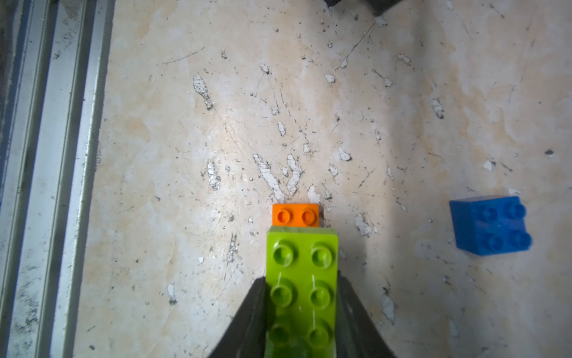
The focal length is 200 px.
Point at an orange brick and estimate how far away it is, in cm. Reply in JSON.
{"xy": [298, 215], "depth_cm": 13.2}
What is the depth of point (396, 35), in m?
0.157
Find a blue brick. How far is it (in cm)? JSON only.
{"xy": [489, 226], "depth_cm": 12.3}
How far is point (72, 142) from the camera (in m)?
0.157
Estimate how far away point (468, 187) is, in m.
0.144
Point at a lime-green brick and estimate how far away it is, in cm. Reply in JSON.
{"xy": [300, 249], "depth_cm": 8.4}
